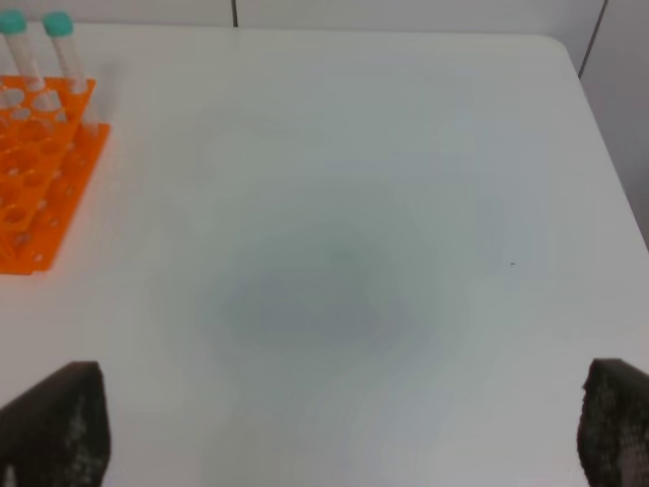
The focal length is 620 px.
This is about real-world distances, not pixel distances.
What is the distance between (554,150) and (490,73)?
125 millimetres

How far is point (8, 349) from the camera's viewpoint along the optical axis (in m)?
0.399

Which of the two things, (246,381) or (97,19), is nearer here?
(246,381)

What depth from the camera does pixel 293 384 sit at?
0.385m

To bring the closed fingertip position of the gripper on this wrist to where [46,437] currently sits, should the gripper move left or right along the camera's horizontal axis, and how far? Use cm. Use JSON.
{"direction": "left", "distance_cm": 4.8}

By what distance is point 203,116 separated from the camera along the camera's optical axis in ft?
1.870

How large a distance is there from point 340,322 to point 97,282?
173 mm

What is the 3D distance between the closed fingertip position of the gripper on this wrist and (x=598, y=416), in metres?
0.051

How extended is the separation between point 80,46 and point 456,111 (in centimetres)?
38.8

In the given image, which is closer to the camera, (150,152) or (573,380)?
(573,380)

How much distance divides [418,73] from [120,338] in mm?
391

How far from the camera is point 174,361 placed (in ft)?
1.295

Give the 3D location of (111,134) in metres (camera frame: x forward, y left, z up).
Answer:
(0.548, 0.190, 0.097)

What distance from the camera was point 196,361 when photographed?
39.5 cm

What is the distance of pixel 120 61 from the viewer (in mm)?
626

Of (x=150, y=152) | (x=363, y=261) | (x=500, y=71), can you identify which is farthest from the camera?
(x=500, y=71)

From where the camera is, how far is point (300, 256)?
45.8 centimetres

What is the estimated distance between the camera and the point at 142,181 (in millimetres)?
510

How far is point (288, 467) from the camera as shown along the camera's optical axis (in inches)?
13.69

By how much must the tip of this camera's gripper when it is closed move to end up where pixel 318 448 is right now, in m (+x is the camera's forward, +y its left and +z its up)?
(0.235, 0.007, -0.087)

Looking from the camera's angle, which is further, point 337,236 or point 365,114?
point 365,114

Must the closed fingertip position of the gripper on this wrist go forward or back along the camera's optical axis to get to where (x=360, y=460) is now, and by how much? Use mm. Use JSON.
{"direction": "forward", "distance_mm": 232}

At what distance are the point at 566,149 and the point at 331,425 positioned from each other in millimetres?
336

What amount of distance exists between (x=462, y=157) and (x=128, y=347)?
0.316 m

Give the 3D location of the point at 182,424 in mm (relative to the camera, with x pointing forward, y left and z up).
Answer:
(365, 85, -106)

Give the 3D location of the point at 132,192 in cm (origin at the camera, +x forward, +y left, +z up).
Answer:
(50.1, 15.7, 4.2)

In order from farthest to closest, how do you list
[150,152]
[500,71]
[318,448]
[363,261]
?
[500,71] > [150,152] > [363,261] > [318,448]
